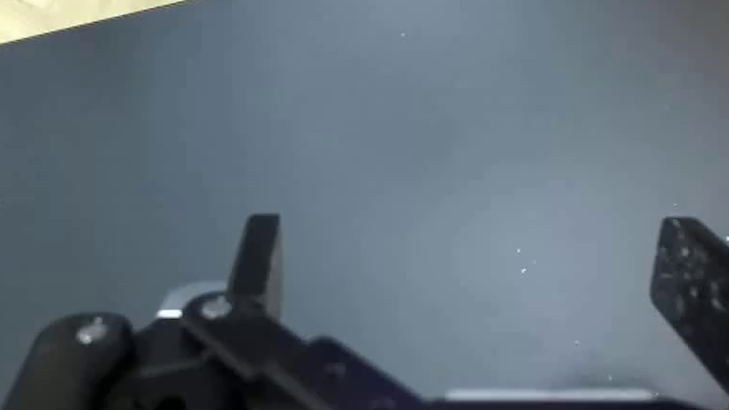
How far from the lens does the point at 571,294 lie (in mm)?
447

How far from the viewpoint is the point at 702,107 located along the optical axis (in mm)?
419

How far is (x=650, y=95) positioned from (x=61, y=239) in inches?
16.12

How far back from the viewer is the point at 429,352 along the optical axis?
467 mm

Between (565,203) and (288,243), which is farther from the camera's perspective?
(288,243)

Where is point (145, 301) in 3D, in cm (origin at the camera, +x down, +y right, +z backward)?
(6.8, -15.6, -49.6)

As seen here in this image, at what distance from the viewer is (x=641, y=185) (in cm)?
43.1

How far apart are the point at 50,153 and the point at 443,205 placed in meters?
0.281

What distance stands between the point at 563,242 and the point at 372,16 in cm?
18.7

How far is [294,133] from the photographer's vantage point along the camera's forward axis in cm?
46.1

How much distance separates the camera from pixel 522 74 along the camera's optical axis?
0.432 m

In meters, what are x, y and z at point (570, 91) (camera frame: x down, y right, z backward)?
(-0.070, 0.126, -0.429)

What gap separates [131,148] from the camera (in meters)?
0.482

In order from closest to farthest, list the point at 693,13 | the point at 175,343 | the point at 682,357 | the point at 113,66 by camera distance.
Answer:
the point at 175,343
the point at 693,13
the point at 682,357
the point at 113,66

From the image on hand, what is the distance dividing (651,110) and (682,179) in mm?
45

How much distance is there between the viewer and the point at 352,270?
468mm

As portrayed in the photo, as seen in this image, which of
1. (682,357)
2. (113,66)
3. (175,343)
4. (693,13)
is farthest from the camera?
(113,66)

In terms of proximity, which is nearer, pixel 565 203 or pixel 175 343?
pixel 175 343

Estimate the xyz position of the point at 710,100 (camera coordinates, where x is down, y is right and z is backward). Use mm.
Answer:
(-62, 205, -418)

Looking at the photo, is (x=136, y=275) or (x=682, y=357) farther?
(x=136, y=275)

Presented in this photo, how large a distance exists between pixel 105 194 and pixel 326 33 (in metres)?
0.195

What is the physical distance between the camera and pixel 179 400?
0.115m

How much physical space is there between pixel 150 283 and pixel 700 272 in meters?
0.415
